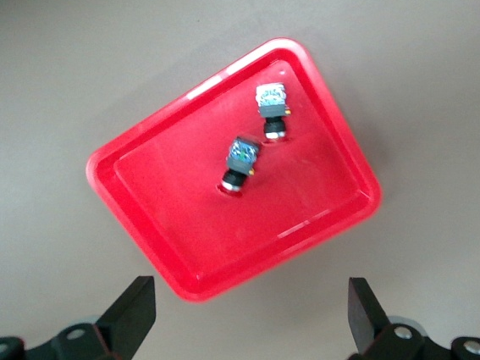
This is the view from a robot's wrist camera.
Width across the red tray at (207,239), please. I'd put it at 32.7 cm.
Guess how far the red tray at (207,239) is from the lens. 48.0 cm, roughly.
